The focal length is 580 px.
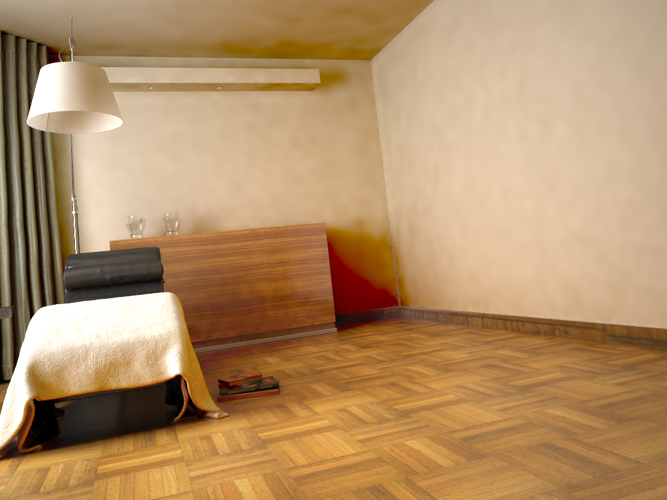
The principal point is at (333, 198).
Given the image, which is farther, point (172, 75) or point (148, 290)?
point (172, 75)

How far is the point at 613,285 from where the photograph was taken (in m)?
2.94

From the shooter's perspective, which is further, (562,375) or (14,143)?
(14,143)

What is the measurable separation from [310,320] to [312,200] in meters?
1.14

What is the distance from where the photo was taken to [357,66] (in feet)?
18.2

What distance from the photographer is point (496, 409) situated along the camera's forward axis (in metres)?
2.01

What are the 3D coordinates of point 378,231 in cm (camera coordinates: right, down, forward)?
(42, 31, 539)

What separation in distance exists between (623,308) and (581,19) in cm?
151

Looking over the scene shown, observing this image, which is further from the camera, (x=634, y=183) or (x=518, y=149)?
(x=518, y=149)

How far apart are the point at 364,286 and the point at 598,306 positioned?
2501mm

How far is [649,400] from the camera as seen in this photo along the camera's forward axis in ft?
6.29

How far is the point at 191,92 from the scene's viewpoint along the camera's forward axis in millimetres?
5007

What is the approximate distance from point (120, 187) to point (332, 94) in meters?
2.08

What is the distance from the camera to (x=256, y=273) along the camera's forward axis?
4527 mm

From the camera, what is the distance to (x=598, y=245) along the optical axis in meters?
3.03

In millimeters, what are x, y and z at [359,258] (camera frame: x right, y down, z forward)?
(243, 551, 5294)

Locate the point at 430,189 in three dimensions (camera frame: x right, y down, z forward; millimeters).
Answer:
(786, -74, 4676)

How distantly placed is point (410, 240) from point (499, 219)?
1.35m

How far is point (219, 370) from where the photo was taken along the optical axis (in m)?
3.43

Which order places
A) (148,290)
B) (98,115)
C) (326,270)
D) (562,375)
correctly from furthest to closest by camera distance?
(326,270)
(148,290)
(98,115)
(562,375)

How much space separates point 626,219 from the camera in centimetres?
284

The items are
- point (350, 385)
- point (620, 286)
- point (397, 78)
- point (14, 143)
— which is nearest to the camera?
point (350, 385)

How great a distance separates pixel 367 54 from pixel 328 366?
3.24m
